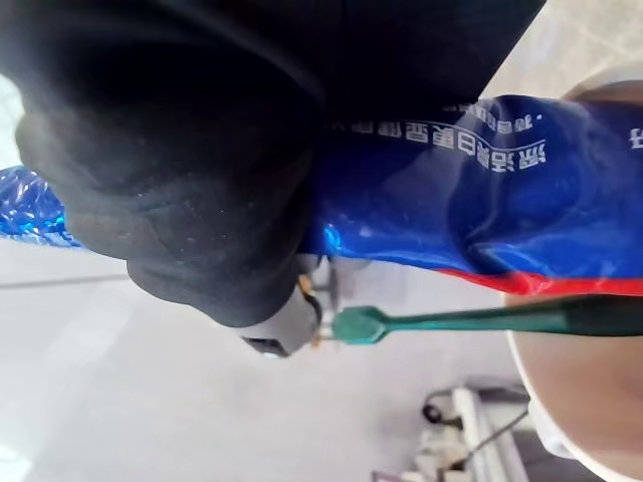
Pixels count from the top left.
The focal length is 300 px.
Input: Which of the two, point 639,326 or point 207,196, is further from the camera?
Output: point 639,326
Input: Depth reading at point 48,183?
Output: approximately 6.5 cm
Input: is the camera less than 5 cm away from point 121,248
Reply YES or NO.
Output: NO
Input: Distance of point 247,285 from camera < 10 cm? Reply YES or NO.
Output: YES
Input: Distance of point 184,203 from the lens?
Output: approximately 6.2 cm
Input: what depth is point 258,148 at
Output: approximately 6.6 cm
